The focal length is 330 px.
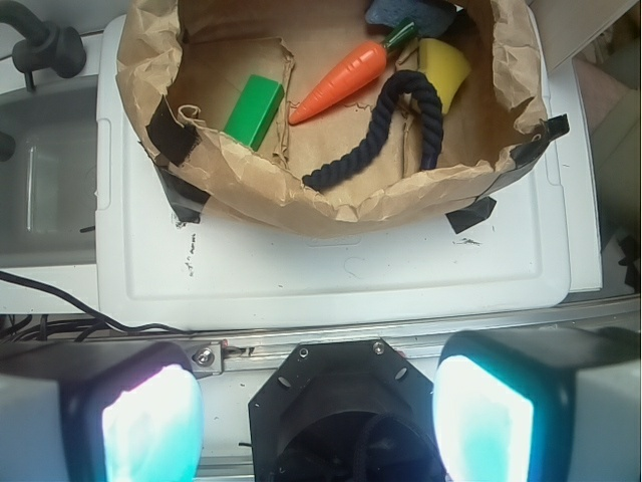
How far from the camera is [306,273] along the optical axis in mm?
280

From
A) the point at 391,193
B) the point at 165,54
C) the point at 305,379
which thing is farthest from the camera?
the point at 305,379

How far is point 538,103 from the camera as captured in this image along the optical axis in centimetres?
17.4

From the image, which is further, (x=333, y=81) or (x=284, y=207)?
(x=333, y=81)

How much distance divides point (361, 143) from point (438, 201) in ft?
0.422

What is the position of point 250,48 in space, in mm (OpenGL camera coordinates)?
(-49, 175, -287)

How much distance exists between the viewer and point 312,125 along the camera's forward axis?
0.288m

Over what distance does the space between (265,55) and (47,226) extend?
0.848 feet

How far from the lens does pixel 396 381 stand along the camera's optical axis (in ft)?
0.826

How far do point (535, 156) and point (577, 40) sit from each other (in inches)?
7.37

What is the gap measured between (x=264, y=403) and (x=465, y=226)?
22.2 centimetres

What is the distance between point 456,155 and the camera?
27.9 centimetres

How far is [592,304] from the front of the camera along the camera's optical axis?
0.280m

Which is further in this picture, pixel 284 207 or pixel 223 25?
pixel 223 25

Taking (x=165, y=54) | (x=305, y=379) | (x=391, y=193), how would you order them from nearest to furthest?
(x=391, y=193), (x=165, y=54), (x=305, y=379)

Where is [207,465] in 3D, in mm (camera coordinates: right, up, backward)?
(-83, -187, -271)

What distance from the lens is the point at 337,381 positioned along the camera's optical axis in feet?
0.794

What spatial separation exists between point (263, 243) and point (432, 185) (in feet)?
0.524

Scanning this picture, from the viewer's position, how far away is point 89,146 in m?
0.306

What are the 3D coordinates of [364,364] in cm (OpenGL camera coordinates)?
(4.7, -9.3, -25.9)

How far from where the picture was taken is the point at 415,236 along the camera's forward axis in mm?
282

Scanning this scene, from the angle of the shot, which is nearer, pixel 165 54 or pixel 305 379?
pixel 165 54

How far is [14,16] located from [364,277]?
0.369m
